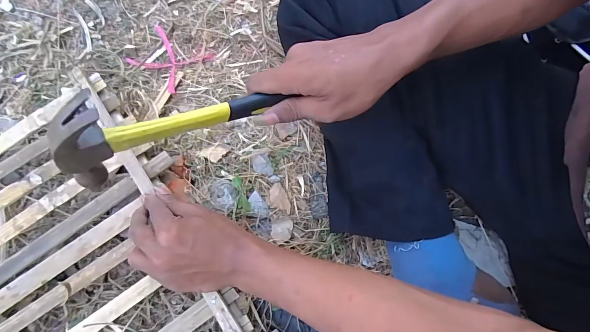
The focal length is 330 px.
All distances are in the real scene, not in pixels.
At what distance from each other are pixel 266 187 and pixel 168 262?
0.15 meters

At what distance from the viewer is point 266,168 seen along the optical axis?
0.42 m

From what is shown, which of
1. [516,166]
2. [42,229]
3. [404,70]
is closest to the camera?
[404,70]

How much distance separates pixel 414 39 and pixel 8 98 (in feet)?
1.70

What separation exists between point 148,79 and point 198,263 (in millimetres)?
276

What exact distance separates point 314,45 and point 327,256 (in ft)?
0.79

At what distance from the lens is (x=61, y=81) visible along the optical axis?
17.98 inches

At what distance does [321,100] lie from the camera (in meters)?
0.27

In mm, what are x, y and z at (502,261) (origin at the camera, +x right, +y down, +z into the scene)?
(254, 117, 399)

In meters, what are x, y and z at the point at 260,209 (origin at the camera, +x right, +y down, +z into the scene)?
(-0.042, 0.053, 0.392)

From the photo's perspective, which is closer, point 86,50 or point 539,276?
point 539,276

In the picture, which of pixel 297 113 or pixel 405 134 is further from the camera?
pixel 405 134

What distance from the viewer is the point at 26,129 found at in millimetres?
384

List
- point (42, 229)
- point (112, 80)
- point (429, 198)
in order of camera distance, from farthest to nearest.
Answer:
point (112, 80) > point (42, 229) > point (429, 198)

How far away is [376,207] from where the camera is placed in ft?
1.21

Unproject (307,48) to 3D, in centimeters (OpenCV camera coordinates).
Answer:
(1.1, -9.9, 27.5)

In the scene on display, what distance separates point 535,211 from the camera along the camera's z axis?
0.31m

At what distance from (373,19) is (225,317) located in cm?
35.8

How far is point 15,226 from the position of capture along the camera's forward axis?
353mm

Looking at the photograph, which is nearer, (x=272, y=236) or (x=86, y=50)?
(x=272, y=236)

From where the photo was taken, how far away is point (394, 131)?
14.22 inches

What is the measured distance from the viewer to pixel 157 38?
1.567ft

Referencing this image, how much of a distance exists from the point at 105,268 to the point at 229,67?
0.30m
